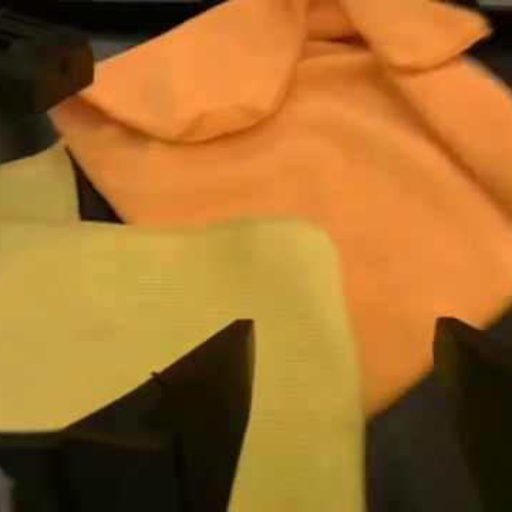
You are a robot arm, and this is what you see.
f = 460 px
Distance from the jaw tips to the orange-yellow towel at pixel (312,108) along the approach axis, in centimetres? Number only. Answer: 15.1
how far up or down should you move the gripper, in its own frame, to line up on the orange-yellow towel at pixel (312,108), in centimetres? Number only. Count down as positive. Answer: -4.4
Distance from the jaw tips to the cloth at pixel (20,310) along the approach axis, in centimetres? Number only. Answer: 6.5
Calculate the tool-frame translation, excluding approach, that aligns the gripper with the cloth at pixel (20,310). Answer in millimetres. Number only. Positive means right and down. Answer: -120, 27
